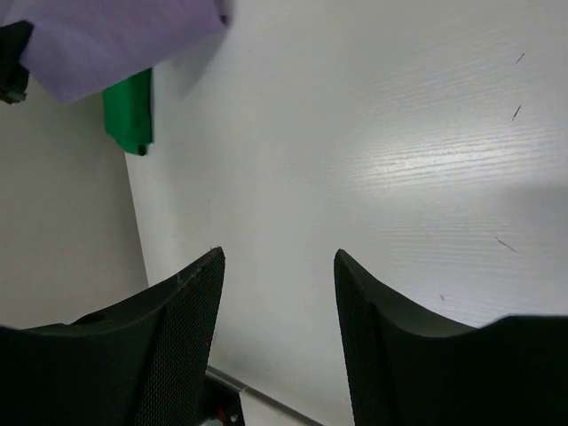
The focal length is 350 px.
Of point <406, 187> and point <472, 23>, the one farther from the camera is point <406, 187>.
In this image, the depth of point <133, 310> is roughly 81mm.
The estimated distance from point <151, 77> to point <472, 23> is 547mm.
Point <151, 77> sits 626mm from the camera.
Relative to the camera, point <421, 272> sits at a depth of 315mm.
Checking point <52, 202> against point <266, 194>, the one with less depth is point <266, 194>.
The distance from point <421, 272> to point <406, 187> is 78mm.
